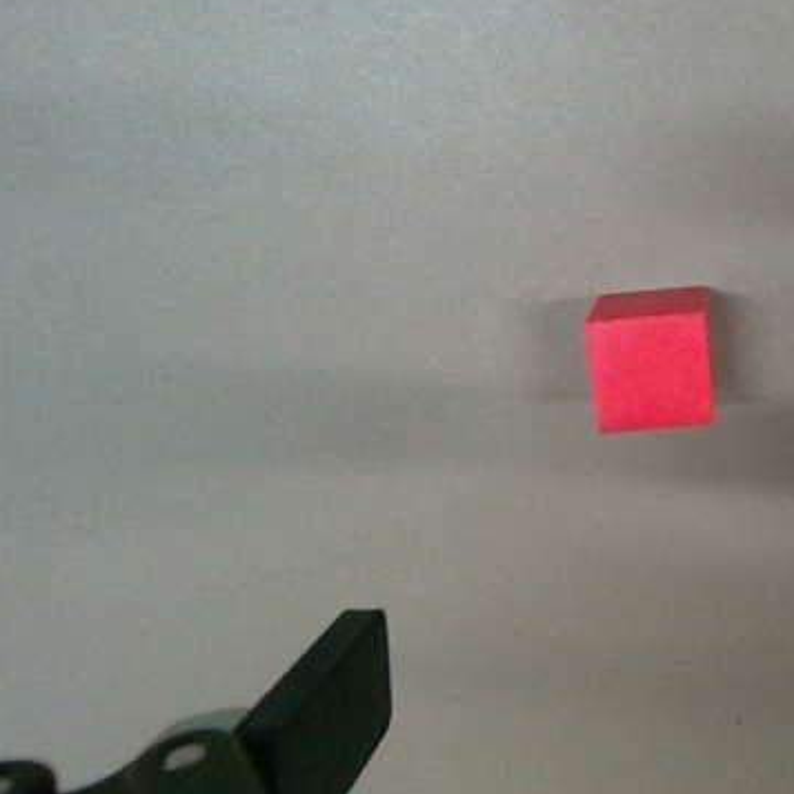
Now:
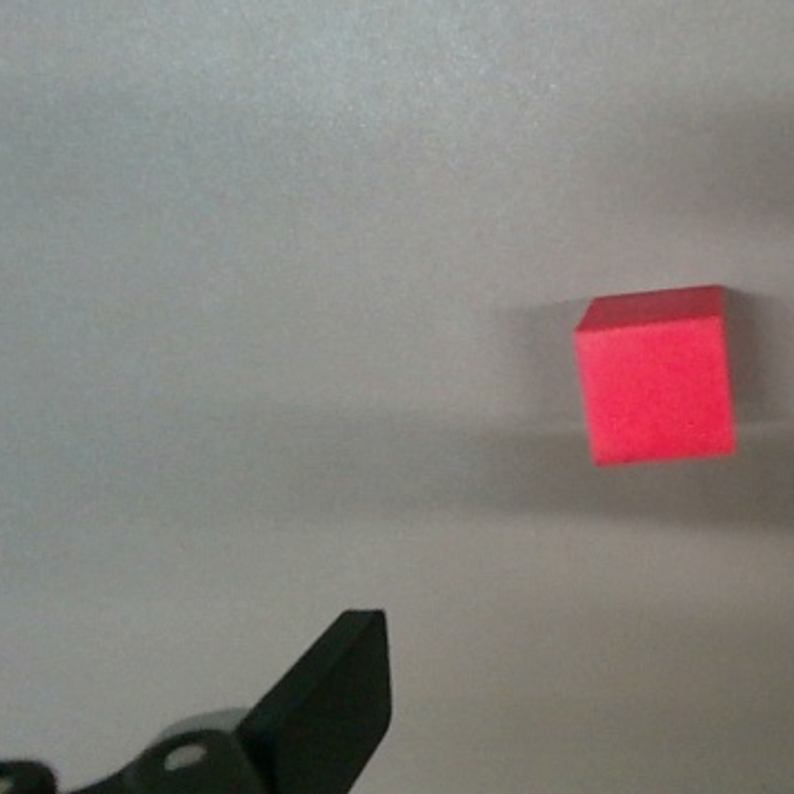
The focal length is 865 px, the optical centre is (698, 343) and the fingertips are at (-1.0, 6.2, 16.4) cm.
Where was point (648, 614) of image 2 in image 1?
[639, 564]
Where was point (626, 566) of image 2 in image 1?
[620, 521]
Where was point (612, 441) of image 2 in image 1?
[614, 414]
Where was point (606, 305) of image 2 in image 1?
[612, 301]
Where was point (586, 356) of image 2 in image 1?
[594, 343]
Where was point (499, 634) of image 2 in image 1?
[498, 583]
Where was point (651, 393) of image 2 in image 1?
[649, 372]
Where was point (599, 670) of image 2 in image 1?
[592, 614]
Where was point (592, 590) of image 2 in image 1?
[588, 542]
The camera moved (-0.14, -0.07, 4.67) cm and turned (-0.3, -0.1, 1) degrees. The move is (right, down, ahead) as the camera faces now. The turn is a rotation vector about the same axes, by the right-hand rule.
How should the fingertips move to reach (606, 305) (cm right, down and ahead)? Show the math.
Match in image 1: (612, 301)
Lens distortion: small
Corrected for the turn = (612, 301) rotated by (0.3, 0.1, -1) degrees = (613, 298)
Shift in x = 613 - 606 = 7 px, too small to triangulate
Depth by eye ≈ 21.4 cm
Right of the camera = (x - centre x) · depth / focal length = (606 - 698) · 21.4 / 865 = -2.3 cm
Down from the camera = (y - centre y) · depth / focal length = (305 - 343) · 21.4 / 865 = -0.9 cm
Offset = (right, down, depth) - fingertips = (-2.3, -0.9, 21.4) - (-1.0, 6.2, 16.4) = (-1.3, -7.1, 5.0) cm
Is that point where the fingertips would close? no
